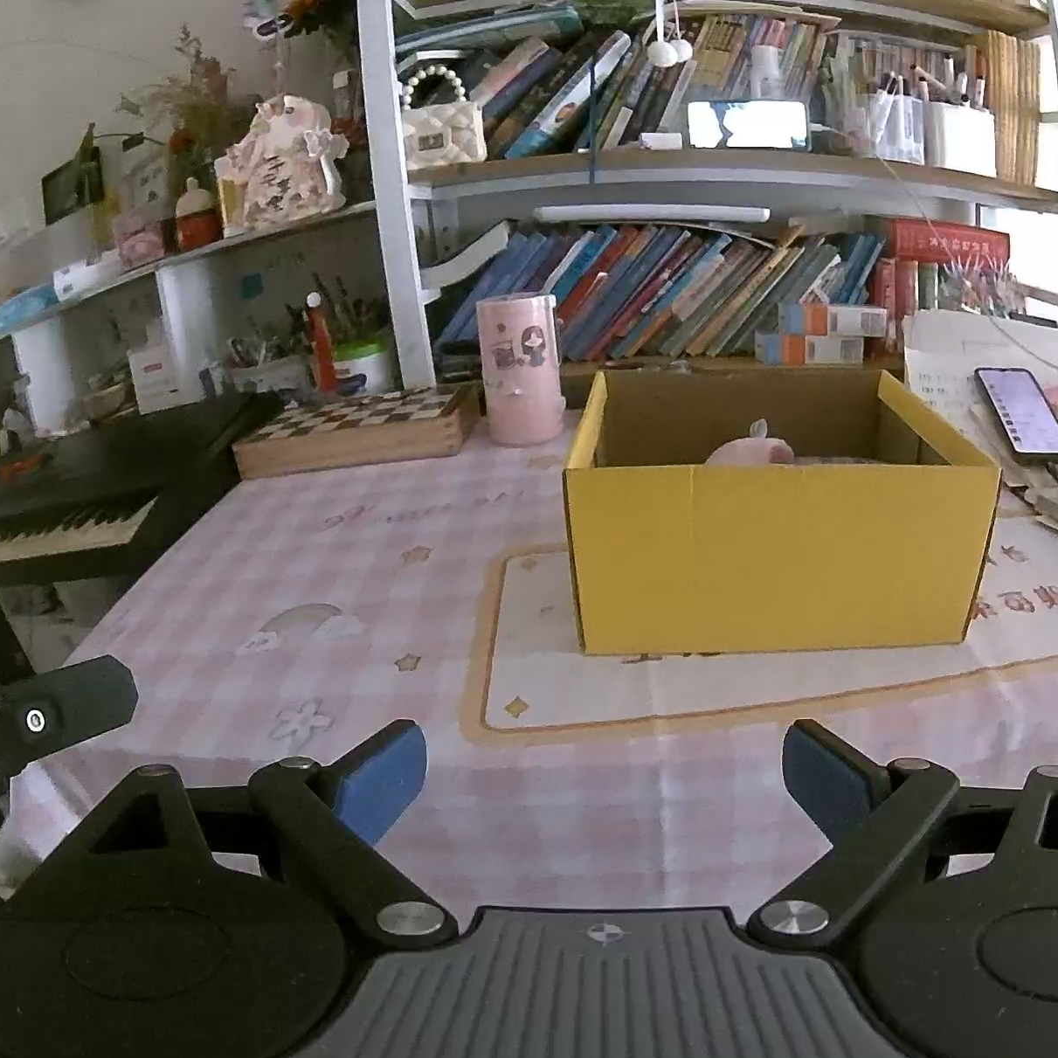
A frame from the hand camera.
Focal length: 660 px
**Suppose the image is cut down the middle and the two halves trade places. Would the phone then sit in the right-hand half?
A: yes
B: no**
B

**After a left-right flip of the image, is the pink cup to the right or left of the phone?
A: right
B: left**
A

